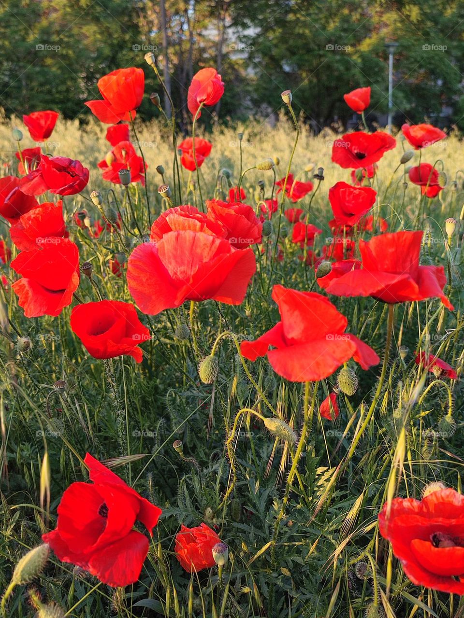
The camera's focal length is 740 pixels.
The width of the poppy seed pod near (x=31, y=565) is 0.5 inches.
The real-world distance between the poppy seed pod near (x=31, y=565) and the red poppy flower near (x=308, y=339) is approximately 7.0 inches.
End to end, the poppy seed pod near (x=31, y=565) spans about 1.0 inches.
